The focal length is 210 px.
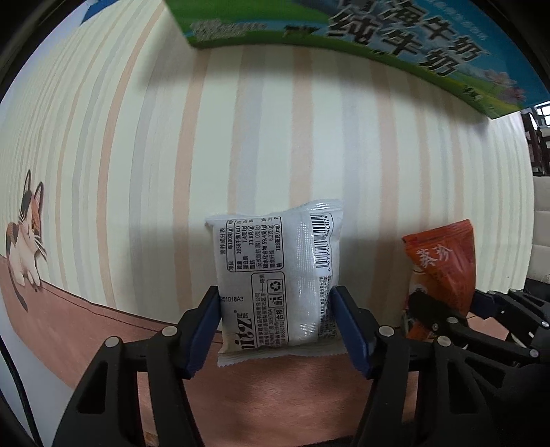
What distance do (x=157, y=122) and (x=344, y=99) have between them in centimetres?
12.5

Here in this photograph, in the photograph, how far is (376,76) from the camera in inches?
4.36

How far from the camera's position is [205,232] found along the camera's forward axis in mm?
119

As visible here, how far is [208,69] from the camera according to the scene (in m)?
0.11

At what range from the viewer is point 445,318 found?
0.284 feet

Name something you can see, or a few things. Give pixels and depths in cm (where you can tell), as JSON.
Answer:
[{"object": "white snack pack", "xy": [278, 274], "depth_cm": 10.8}, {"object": "green milk box", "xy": [377, 41]}]

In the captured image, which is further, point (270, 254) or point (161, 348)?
point (270, 254)

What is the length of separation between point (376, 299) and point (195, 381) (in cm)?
15.5

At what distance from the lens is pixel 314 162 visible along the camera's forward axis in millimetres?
117

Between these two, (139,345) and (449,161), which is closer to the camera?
(139,345)

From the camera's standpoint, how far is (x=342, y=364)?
5.32 inches

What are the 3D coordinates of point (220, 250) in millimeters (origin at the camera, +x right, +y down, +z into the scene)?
(-29, 9, 108)

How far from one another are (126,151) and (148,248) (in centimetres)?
7.0

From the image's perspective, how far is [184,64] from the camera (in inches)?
4.12

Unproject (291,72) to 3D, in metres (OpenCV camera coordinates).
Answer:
(0.010, -0.108, 0.109)

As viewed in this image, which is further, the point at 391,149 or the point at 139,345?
the point at 391,149

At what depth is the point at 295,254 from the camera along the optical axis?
10.9cm

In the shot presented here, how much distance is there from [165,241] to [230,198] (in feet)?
0.16
